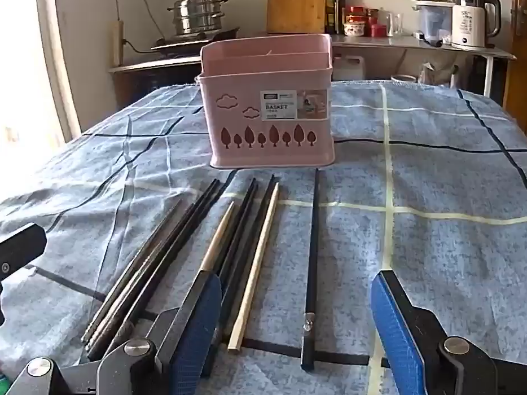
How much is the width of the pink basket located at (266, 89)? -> Approximately 138mm
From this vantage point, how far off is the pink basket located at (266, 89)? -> Approximately 355mm
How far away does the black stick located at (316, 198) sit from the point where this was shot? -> Approximately 328mm
